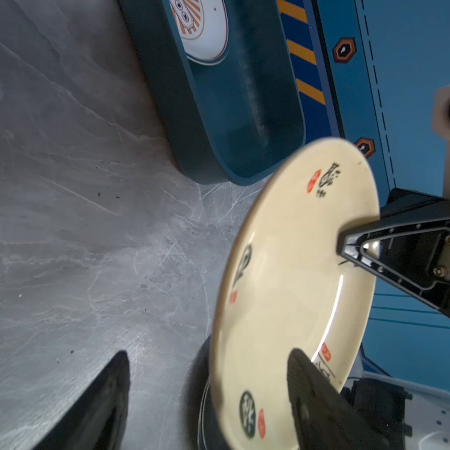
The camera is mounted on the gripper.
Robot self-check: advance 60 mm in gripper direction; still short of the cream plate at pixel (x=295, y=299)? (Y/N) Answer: N
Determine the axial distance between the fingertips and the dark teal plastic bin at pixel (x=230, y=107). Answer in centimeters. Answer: 34.1
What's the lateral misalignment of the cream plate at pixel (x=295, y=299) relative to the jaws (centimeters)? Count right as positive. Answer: 5.1
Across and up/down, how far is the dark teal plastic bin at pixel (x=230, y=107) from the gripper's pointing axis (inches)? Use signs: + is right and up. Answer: [1.4, 2.4]
